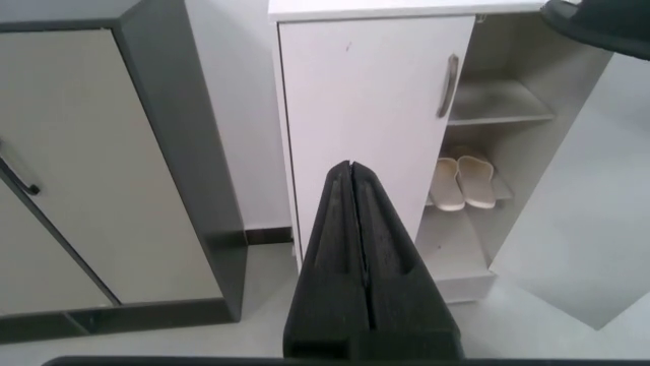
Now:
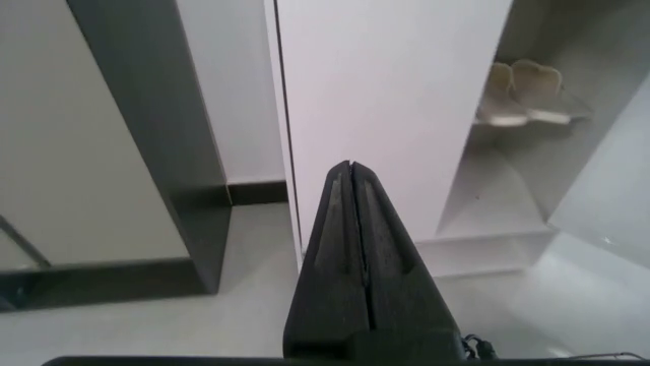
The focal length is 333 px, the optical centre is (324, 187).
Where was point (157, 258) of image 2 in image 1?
[199, 298]
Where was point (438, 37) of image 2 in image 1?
[394, 171]
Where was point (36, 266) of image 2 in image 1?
[111, 305]
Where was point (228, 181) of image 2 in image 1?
[245, 227]
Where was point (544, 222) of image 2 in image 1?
[487, 268]
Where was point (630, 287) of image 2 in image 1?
[557, 314]
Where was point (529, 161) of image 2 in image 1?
[479, 218]
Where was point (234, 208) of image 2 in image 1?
[249, 248]
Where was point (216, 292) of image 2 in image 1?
[239, 319]
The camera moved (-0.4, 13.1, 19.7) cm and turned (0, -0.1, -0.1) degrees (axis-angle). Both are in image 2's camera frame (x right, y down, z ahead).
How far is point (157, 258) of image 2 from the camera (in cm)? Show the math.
Match in image 1: (199, 298)
Lens distortion: small
Without the rotation = (199, 298) rotated by (0, 0.1, 0.1) degrees = (199, 298)
Parallax in x = 199 - 157 = 42 px
Pixels from centre = 199 - 324 = -125 px
Depth = (focal length * move right - pixels from centre * move ahead) / parallax = (333 * (-0.4) - (-125) * 19.7) / 42 = (-133.2 - (-2462.5)) / 42 = 2329.3 / 42 = 55.5 cm
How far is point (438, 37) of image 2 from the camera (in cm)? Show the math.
Match in image 1: (394, 171)
Lens distortion: small
Without the rotation = (394, 171) rotated by (0, 0.1, 0.1) degrees = (395, 171)
Parallax in y = 171 - 37 = 134 px
Pixels from centre = 171 - 187 = -16 px
Depth = (focal length * move down - pixels from centre * move ahead) / parallax = (333 * 13.1 - (-16) * 19.7) / 134 = (4362.3 - (-315.2)) / 134 = 4677.5 / 134 = 34.9 cm
